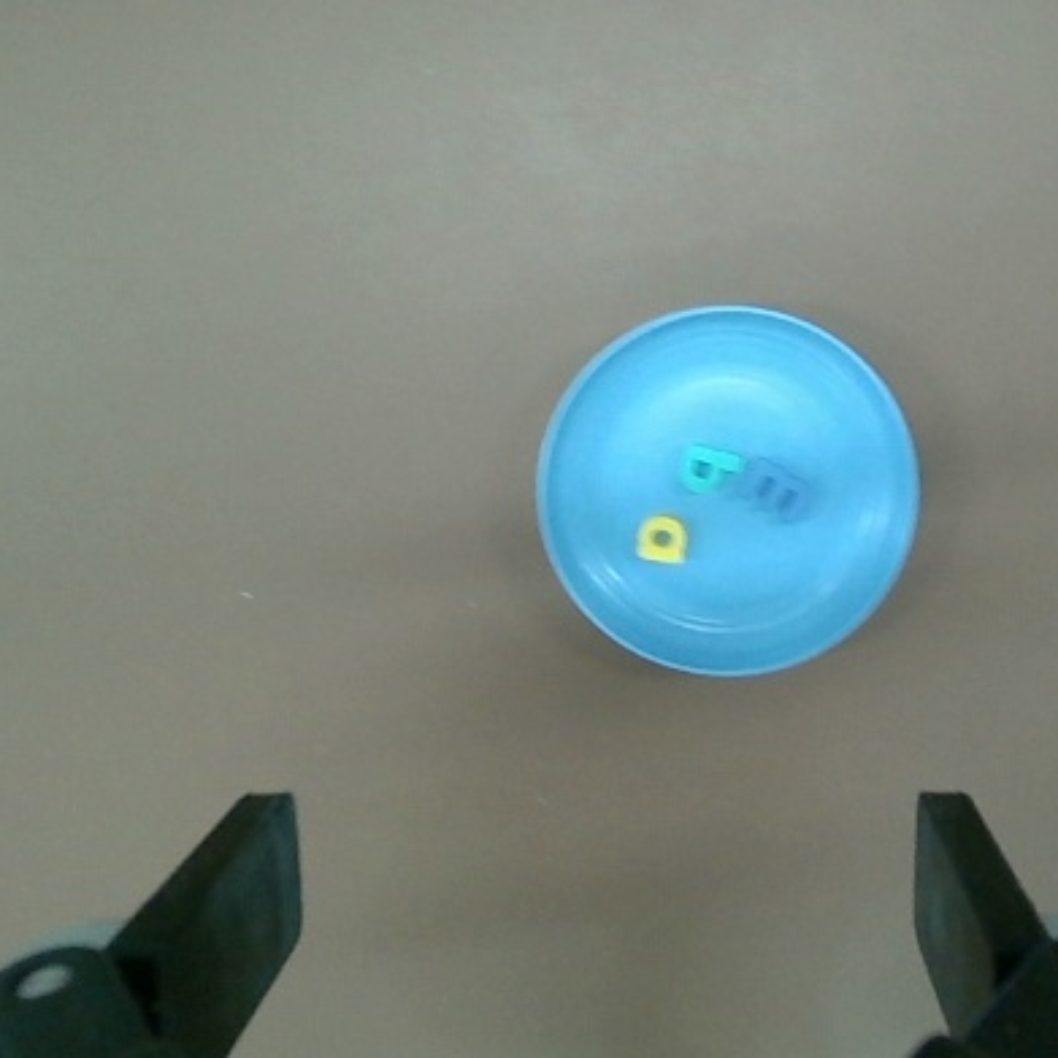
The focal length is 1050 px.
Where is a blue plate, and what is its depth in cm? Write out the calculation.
Position in the image: (726, 469)
Opposite edges: (595, 623), (860, 358)
Size in pixels = sqrt((860 - 595)^2 + (623 - 358)^2) = 375 px
Real size ≈ 19.7 cm
Distance from the camera = focal length * real size / size in pixels = 1050 * 19.7 / 375 = 55.2 cm
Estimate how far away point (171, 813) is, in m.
0.605
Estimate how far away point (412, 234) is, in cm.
56.0
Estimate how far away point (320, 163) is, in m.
0.556
